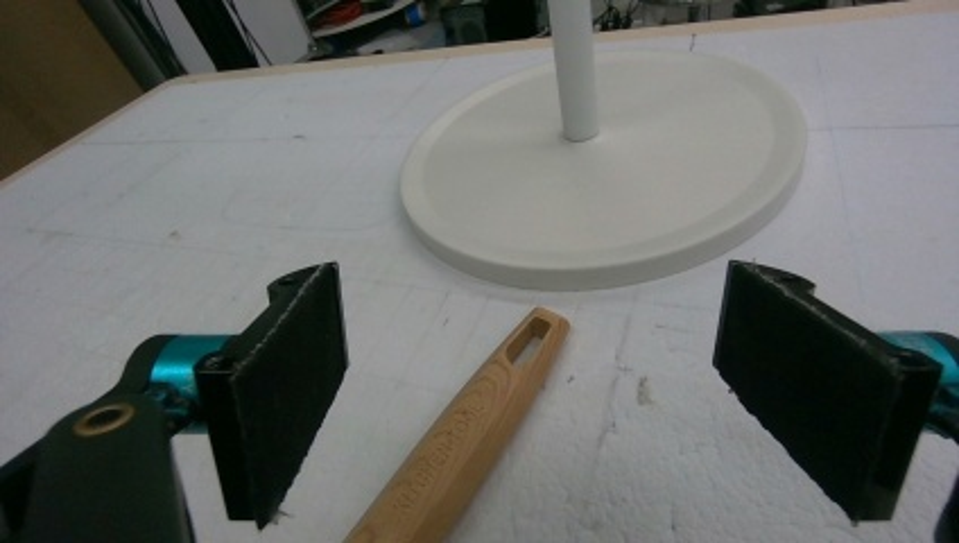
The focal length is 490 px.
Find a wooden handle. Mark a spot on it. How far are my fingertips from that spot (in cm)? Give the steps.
Where the fingertips would meet: at (517, 308), depth ≈ 11.2 cm
Wooden handle: at (469, 437), depth ≈ 15.2 cm
Forward = object depth - fingertip depth = 15.2 - 11.2 = 4.0 cm
Right of the fingertips ≈ -1.2 cm
Down from the fingertips ≈ 4.3 cm
Total distance = √(forward² + right² + down²) = √(4.0² + (-1.2)² + 4.3²) = 6.0 cm
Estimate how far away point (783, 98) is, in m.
0.244
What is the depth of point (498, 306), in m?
0.207
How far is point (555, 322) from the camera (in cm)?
18.1
